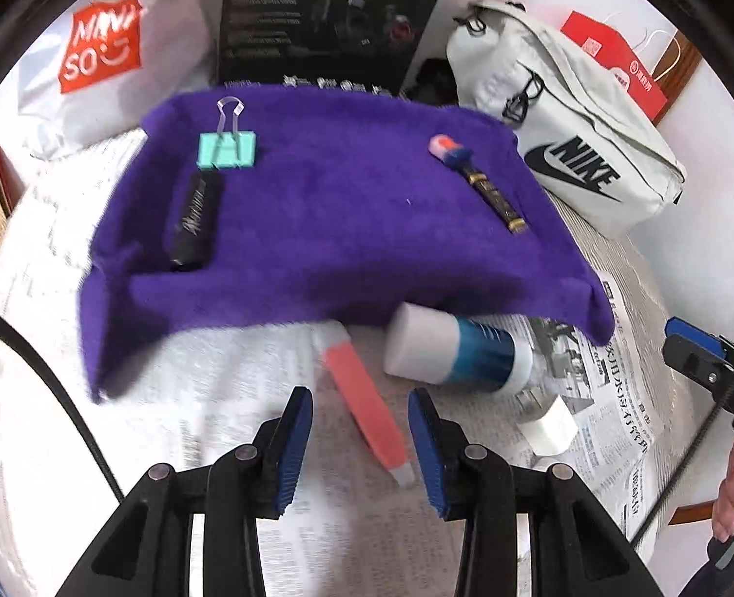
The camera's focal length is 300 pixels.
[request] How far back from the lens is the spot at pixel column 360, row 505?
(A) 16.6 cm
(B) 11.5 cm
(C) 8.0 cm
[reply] (B)
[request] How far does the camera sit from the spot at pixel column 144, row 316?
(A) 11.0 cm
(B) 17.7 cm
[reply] (A)
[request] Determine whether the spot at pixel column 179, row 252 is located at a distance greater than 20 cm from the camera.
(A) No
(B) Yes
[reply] (A)
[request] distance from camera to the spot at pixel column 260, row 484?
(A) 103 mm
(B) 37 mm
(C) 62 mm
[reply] (C)
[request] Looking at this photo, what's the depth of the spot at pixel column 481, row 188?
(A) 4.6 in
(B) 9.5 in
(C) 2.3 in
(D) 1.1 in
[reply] (B)
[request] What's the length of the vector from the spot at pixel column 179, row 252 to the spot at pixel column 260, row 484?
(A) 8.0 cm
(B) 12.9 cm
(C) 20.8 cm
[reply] (B)
